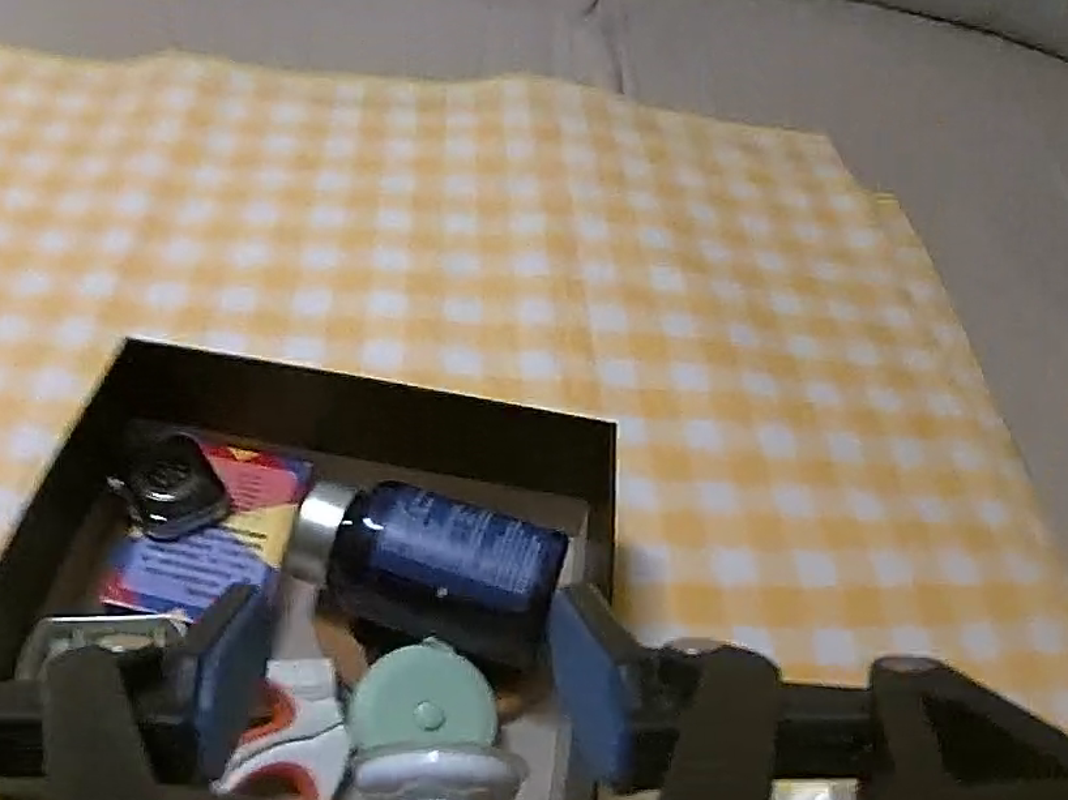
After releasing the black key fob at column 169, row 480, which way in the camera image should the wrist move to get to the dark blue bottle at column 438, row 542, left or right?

right

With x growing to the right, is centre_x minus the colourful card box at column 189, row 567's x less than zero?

no

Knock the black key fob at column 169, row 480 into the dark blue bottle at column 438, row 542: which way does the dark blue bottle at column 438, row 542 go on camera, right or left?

right

